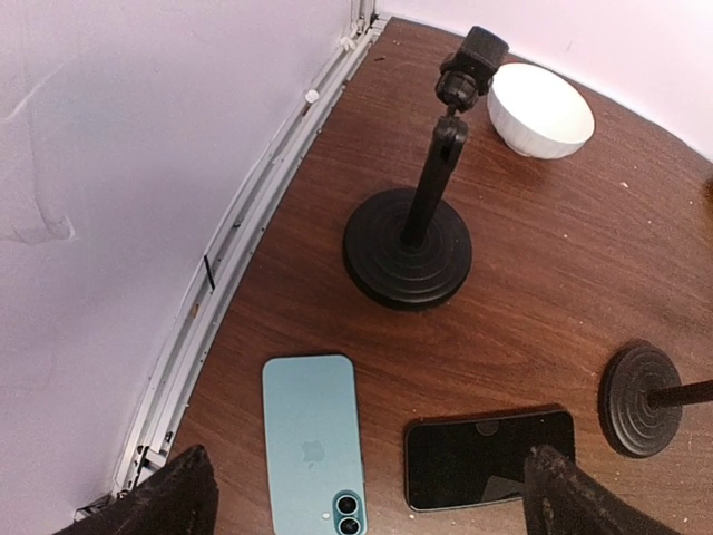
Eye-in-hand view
Which side of the gripper, from the camera's view, would a correct description put the matte teal phone seen at (315, 470) on, left or right? Answer: left
Should a rope on the black stand seen at (642, 395) be pulled rightwards to centre it in the frame? Answer: no
If horizontal pixel positions are counted from the image's left edge, is the black phone seen at (466, 461)'s value larger or smaller than the gripper's? Answer: larger
Would 'it's to the right of the black phone seen at (466, 461)' be a correct hint for locating the matte teal phone seen at (315, 470) in this photo? Answer: no
